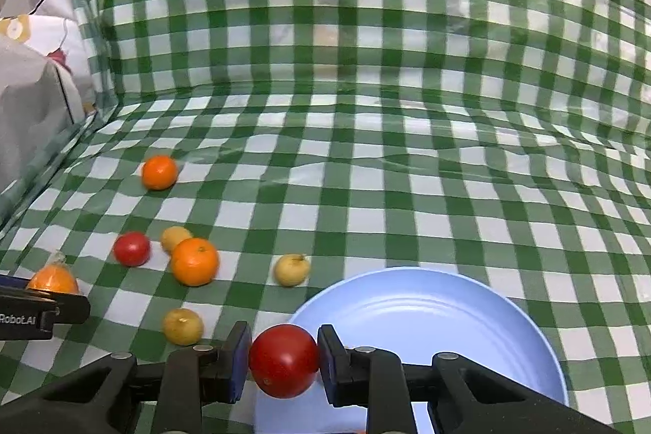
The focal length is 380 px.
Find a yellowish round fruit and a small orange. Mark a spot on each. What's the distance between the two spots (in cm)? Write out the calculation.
Yellowish round fruit: at (183, 328), depth ≈ 24.8 cm
Small orange: at (194, 258), depth ≈ 28.7 cm
Gap in the image plane ≈ 4.7 cm
Depth gap = 28.7 − 24.8 = 3.9 cm
Straight-line distance = √(gap in the image plane² + depth gap²) = √(4.7² + 3.9²) = 6.1 cm
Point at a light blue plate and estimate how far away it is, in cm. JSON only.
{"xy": [417, 314], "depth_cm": 25.9}
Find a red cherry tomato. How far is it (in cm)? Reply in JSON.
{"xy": [131, 249], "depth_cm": 30.4}
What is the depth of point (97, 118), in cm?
50.6
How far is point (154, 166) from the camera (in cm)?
37.3
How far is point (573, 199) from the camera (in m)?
0.33
